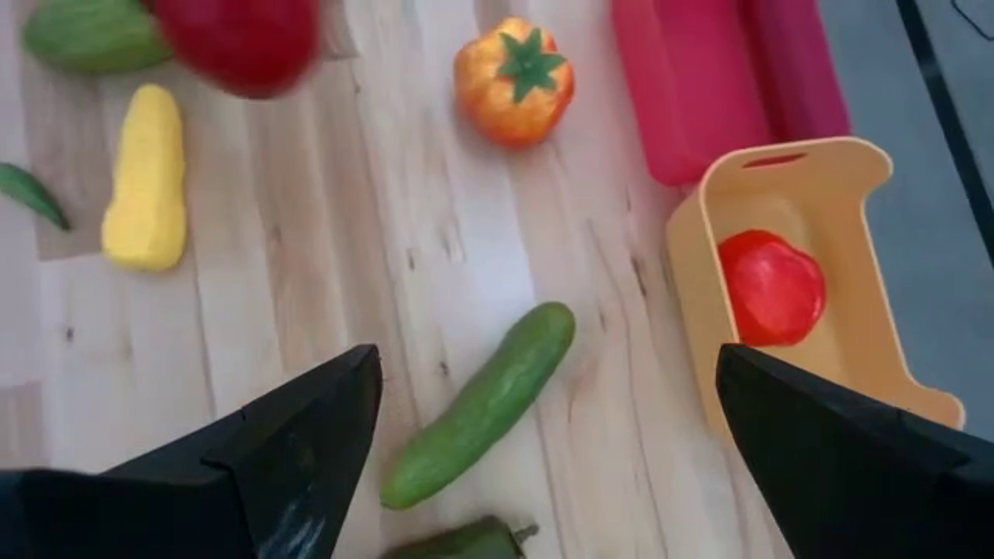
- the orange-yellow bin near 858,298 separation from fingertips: 35 centimetres
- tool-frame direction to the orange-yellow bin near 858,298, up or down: down
